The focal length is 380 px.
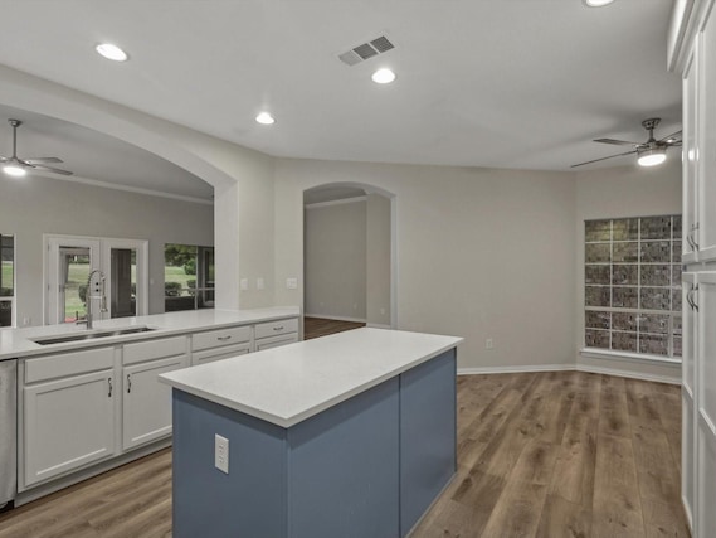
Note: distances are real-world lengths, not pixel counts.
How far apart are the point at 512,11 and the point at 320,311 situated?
8089mm

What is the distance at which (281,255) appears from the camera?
14.4ft

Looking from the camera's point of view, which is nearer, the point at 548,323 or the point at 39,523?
the point at 39,523

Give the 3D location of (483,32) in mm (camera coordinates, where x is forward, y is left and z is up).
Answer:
(2114, -695, 1311)

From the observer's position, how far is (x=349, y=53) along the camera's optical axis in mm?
2302

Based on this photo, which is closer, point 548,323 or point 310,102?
point 310,102

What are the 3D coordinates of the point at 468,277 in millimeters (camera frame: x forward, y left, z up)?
(4955, -1436, -116)

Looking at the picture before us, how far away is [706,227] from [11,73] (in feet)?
12.7

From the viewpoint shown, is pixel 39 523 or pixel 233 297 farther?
pixel 233 297

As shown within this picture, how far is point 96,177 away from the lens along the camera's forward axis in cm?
595

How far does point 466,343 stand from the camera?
497cm

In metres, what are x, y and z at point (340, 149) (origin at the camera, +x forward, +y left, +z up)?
(4.14, 0.20, 1.31)

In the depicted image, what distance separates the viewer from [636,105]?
3138mm

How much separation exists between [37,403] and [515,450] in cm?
321

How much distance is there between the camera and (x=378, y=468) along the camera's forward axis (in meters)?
1.68

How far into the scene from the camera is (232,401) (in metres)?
1.32

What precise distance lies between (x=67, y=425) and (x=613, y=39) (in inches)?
157

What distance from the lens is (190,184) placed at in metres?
6.46

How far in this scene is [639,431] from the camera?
10.6 ft

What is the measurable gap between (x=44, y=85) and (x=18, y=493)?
8.47 ft

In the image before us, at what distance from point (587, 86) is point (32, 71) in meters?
3.81

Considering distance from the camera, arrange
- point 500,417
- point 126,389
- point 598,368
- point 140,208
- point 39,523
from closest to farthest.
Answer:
point 39,523 < point 126,389 < point 500,417 < point 598,368 < point 140,208

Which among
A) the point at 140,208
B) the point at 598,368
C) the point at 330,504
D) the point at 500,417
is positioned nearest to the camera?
the point at 330,504
